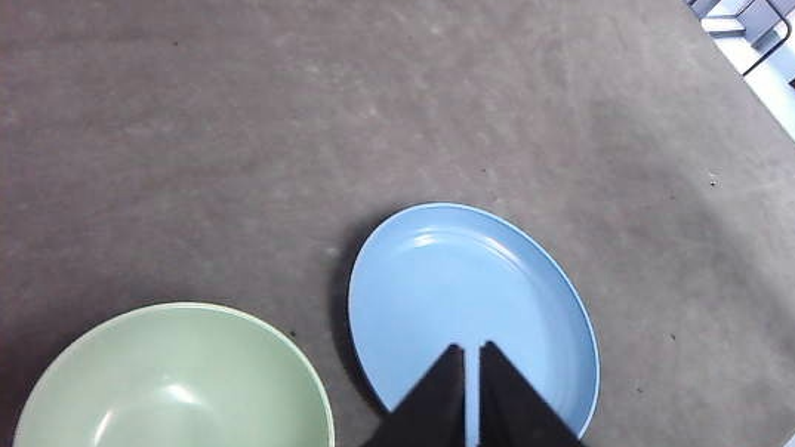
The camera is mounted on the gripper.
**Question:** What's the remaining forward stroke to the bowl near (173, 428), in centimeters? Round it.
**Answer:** That'd be 19 cm.

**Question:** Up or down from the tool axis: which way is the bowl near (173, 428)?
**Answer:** It's down in the gripper's frame.

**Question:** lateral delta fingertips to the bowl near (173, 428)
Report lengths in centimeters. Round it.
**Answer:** Estimate: 16 cm left.

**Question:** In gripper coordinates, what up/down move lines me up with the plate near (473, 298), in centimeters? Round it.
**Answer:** You'd move 17 cm down.

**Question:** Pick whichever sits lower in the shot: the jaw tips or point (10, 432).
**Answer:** In the shot, point (10, 432) appears lower than the jaw tips.

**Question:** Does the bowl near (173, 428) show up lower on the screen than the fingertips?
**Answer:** Yes.

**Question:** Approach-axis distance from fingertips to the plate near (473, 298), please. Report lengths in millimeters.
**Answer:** Approx. 342 mm.

